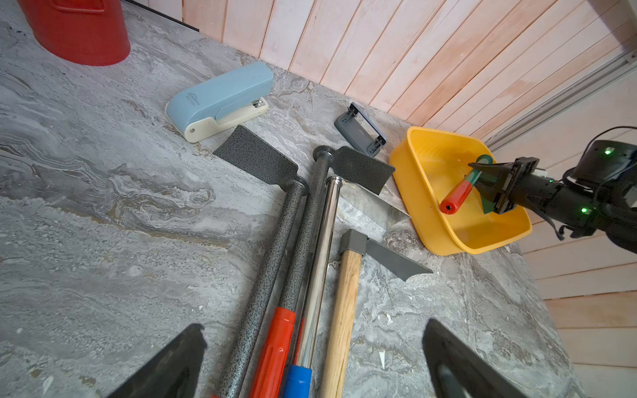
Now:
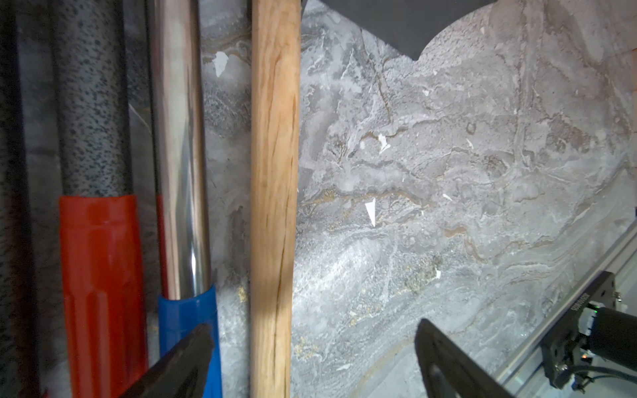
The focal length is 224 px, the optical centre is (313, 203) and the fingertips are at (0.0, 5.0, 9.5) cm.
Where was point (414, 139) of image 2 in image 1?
[405, 321]
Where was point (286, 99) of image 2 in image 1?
[353, 290]
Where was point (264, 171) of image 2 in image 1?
[341, 317]
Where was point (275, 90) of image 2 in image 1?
[350, 285]
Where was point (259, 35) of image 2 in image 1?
[347, 266]
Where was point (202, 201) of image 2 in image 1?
[316, 324]
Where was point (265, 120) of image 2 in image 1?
[345, 296]
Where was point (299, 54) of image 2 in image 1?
[359, 274]
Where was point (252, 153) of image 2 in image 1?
[336, 307]
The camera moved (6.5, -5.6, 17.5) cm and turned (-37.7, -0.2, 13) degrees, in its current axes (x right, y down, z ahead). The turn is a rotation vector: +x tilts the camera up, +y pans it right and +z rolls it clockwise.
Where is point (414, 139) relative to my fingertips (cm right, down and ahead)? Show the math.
In image 1: (405, 321)
Lens distortion: small
Corrected for the turn = (405, 321) rotated by (37.7, 0.2, -13) degrees = (405, 143)
Shift in x = 405 - 414 = -9 px, too small to triangulate
Depth ≈ 17.9 cm
Right of the camera ≈ 8.1 cm
Down from the camera ≈ -4.8 cm
Offset = (right, down, depth) - fingertips = (8.1, -4.8, 17.9) - (0.0, 5.0, 9.5) = (8.1, -9.8, 8.4) cm
Between the fingers? no
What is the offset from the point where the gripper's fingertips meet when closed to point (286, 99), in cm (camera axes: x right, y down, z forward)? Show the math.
In image 1: (353, 290)
Lens distortion: small
Corrected for the turn = (353, 290) rotated by (37.7, 0.2, -13) degrees = (354, 127)
Shift in x = 354 - 286 = 68 px
Pixels from centre = 354 - 313 = 41 px
Depth = (focal length * move right - pixels from centre * move ahead) / shift = (224 * 6.5 - 41 * 17.5) / 68 = (1456 - 717.5) / 68 = 738.5 / 68 = 10.9 cm
Right of the camera ≈ -1.3 cm
Down from the camera ≈ -4.7 cm
Offset = (right, down, depth) - fingertips = (-1.3, -4.7, 10.9) - (0.0, 5.0, 9.5) = (-1.3, -9.7, 1.4) cm
Between the fingers? no
